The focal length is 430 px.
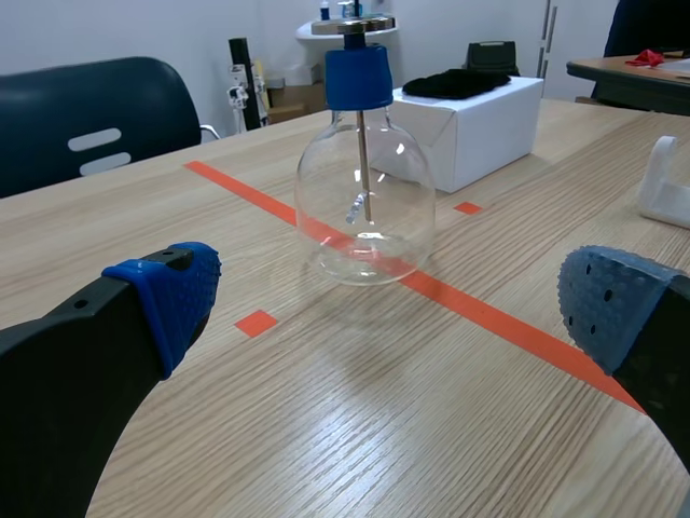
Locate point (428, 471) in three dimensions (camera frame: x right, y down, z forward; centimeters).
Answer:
(3.4, 8.7, 17.9)

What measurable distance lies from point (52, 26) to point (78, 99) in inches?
45.86

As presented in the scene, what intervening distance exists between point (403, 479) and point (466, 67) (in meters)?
2.672

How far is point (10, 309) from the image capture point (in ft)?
0.964

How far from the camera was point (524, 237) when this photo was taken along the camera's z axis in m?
0.331

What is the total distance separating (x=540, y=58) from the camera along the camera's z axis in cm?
244.5

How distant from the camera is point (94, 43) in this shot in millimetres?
1601

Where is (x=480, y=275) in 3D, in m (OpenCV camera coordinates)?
(0.091, 0.006, 0.293)

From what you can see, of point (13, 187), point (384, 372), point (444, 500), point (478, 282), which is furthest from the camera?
point (13, 187)

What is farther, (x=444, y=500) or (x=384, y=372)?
(x=384, y=372)

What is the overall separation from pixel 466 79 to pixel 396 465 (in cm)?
38.0

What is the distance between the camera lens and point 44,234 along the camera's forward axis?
38.9cm

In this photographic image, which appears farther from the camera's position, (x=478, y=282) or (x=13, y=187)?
(x=13, y=187)

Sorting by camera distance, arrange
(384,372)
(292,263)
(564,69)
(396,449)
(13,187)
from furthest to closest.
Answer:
(564,69) → (13,187) → (292,263) → (384,372) → (396,449)

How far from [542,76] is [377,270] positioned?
2692 mm

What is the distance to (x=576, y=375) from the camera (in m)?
0.216

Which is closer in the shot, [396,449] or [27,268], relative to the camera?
[396,449]

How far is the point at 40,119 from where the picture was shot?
712 mm

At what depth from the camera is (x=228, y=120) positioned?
2.094 meters

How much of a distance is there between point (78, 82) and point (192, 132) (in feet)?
0.783

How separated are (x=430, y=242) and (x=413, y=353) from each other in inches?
3.38

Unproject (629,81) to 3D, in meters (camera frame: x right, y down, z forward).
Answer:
(0.524, -0.346, 0.784)

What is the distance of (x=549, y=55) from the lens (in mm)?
2432
